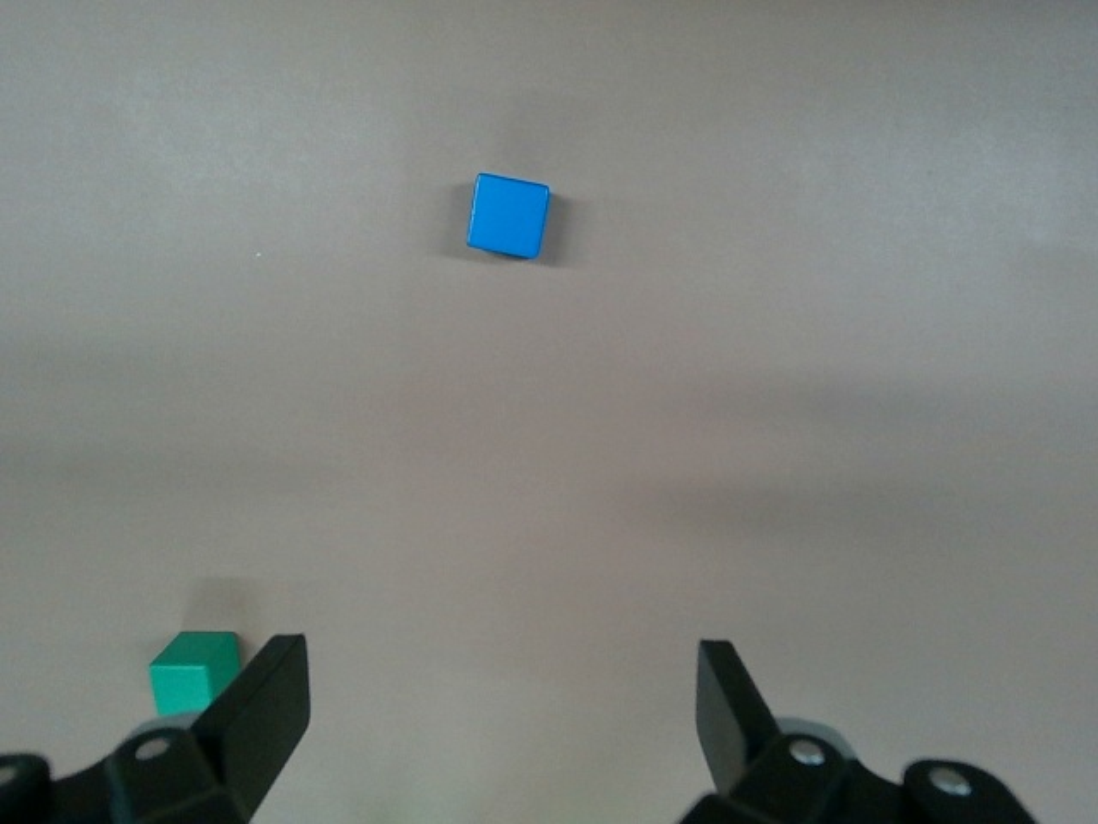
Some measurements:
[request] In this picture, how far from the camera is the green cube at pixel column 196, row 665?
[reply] 53.8 cm
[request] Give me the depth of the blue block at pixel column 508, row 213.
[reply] 44.6 cm
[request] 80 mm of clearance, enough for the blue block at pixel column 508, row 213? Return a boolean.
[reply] true
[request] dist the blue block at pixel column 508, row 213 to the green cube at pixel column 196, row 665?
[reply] 43.9 cm
